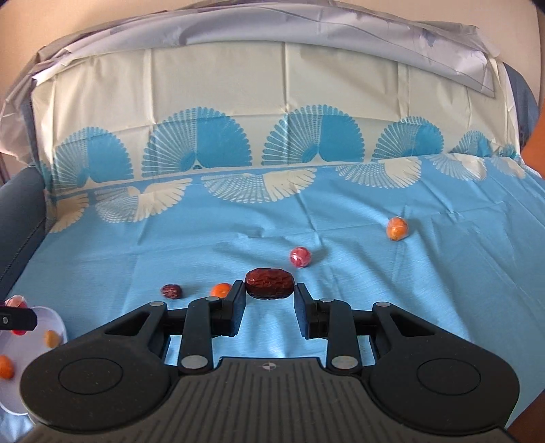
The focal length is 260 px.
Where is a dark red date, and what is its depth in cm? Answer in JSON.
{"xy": [265, 283], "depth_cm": 13.7}
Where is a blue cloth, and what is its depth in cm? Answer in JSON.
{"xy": [466, 270], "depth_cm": 32.8}
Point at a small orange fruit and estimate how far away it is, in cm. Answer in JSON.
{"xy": [398, 228], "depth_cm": 38.8}
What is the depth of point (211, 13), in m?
0.420
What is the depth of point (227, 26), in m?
0.445
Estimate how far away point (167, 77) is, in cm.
49.1
